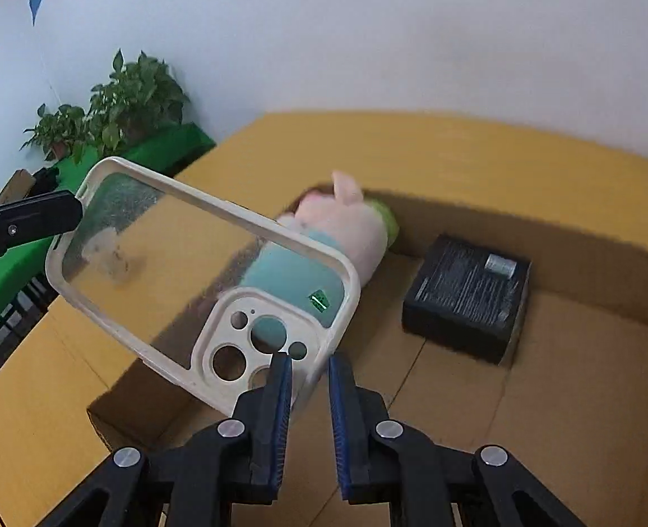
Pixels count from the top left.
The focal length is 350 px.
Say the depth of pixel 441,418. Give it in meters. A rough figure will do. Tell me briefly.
The camera is separated from pixel 441,418 by 0.25 meters.
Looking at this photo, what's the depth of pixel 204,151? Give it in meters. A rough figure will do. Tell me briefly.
In camera coordinates, pixel 204,151 has a depth of 1.18 meters.
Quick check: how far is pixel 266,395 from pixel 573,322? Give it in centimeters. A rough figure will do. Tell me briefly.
Pixel 573,322 lies at a distance from pixel 266,395 of about 32 centimeters.
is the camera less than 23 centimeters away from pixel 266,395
yes
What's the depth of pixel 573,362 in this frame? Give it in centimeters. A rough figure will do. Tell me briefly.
Pixel 573,362 is at a depth of 24 centimeters.
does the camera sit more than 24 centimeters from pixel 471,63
yes
